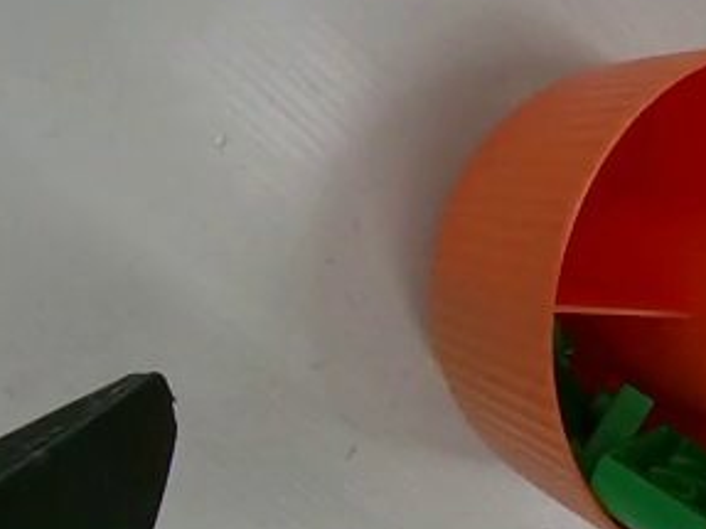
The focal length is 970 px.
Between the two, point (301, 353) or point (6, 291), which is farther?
point (301, 353)

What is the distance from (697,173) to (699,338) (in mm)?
68

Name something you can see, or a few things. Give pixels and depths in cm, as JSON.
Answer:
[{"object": "green bricks", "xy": [667, 476], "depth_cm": 23.9}]

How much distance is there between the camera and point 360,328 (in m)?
0.311

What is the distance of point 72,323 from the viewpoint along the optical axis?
281mm

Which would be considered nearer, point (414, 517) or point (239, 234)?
point (239, 234)

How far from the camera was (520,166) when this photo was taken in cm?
26.2

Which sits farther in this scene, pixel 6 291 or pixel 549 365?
pixel 6 291

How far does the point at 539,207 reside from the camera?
0.241 metres

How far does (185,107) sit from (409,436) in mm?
127

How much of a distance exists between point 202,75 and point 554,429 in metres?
0.143

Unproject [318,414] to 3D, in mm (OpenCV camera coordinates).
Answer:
(-10, 48, 309)

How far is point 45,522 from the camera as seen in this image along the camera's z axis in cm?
11.4

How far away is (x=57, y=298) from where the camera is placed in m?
0.279

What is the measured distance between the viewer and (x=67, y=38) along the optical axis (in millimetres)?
274

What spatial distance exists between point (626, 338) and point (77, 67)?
168 millimetres

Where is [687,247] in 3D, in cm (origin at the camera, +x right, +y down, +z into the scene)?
(8.9, -0.5, 24.7)

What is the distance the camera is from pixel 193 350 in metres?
0.294
